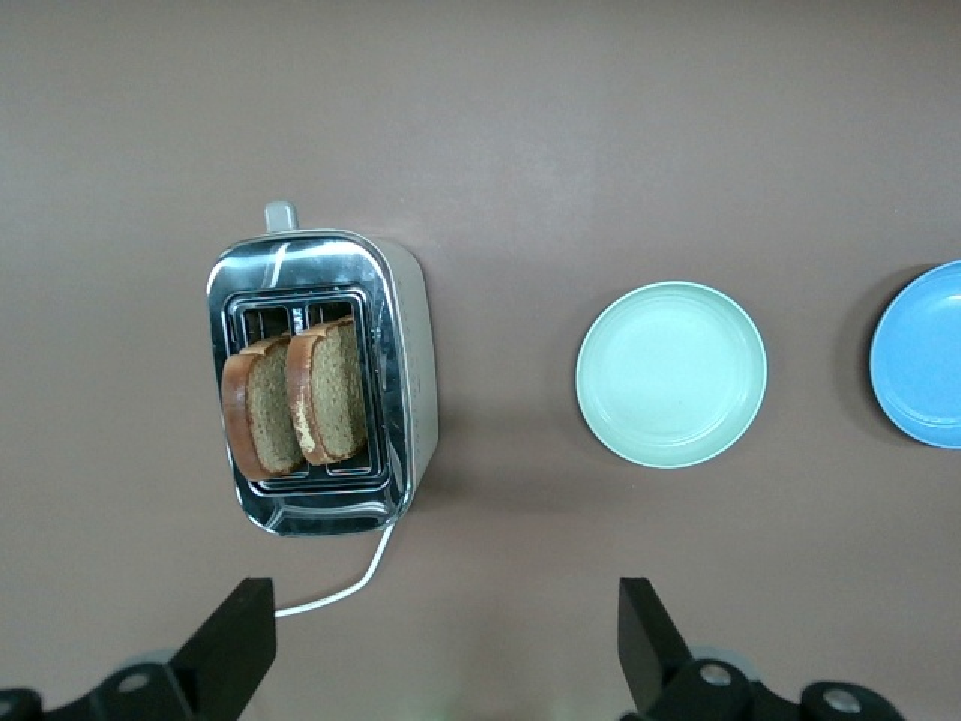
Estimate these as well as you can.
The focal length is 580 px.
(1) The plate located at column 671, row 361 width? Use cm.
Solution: 19.8 centimetres
